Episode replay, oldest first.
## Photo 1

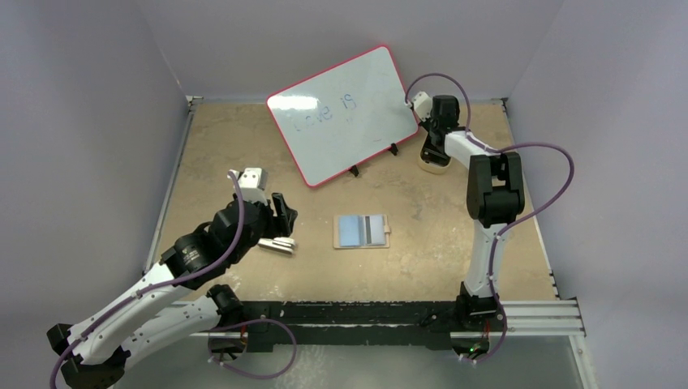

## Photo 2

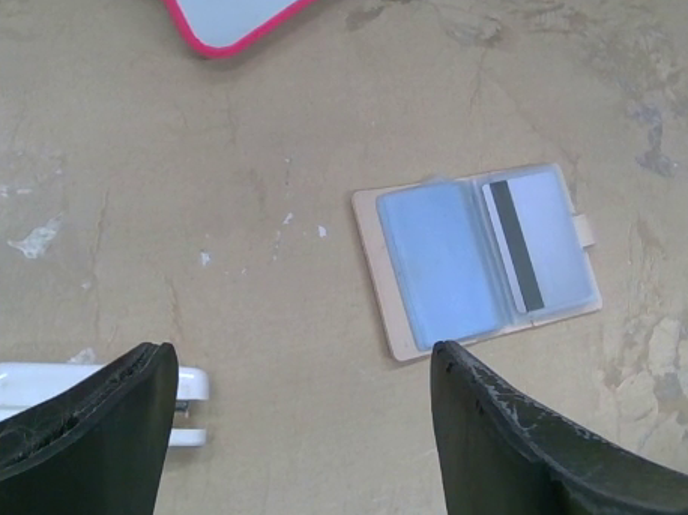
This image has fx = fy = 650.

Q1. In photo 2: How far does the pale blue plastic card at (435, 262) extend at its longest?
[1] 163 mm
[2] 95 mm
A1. 2

